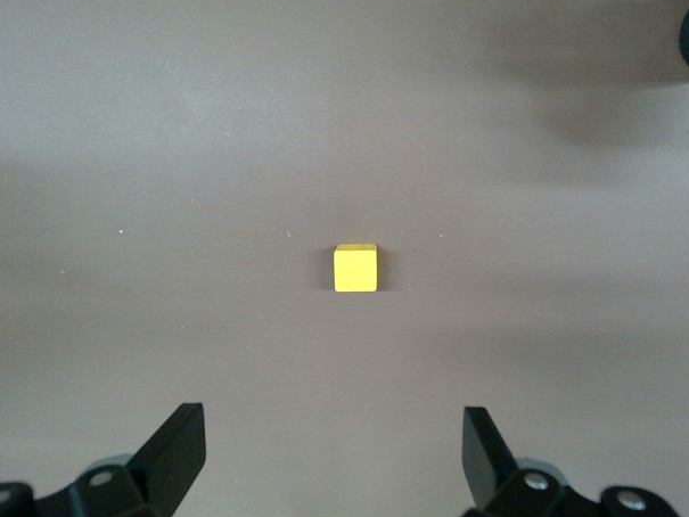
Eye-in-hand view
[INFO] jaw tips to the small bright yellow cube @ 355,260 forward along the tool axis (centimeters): 36
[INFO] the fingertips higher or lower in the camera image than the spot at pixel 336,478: higher
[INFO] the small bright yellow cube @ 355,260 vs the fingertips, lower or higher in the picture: higher
